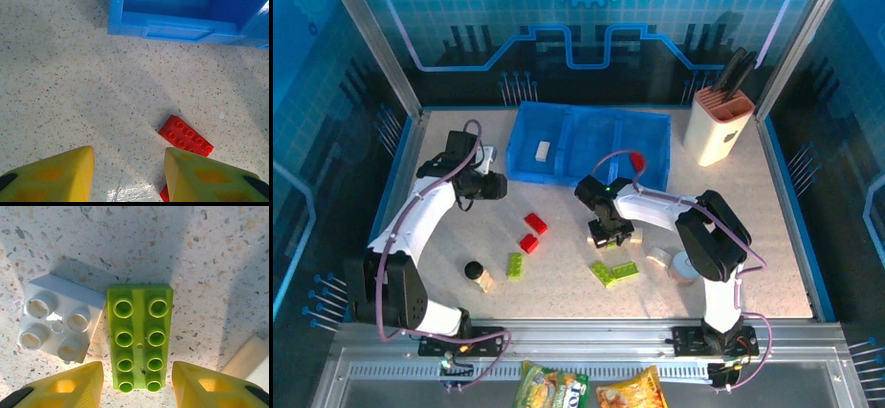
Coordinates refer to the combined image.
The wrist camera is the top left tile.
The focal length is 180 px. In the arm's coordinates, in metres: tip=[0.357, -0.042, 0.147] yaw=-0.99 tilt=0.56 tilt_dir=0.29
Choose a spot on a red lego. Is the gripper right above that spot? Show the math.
Red lego: pixel (185, 135)
Going straight down, the gripper lands at: (110, 124)
Error right in the image ~ 0.089 m
Error up in the image ~ -0.013 m
Image right, in the arm's axes = (cos(yaw), sin(yaw)) = (cos(-0.99), sin(-0.99)) = (0.549, -0.836)
Image up, in the arm's axes = (-sin(yaw), cos(yaw)) = (0.836, 0.549)
Move = error right * image right + error up * image up = 0.089 * (0.549, -0.836) + (-0.013) * (0.836, 0.549) = (0.038, -0.082) m
Target = tip + move = (0.357, -0.042) + (0.038, -0.082) = (0.395, -0.124) m
Distance to move = sqrt(0.038**2 + (-0.082)**2) = 0.090 m
Lined up (within 0.02 m)? 0.090 >= 0.02, so no
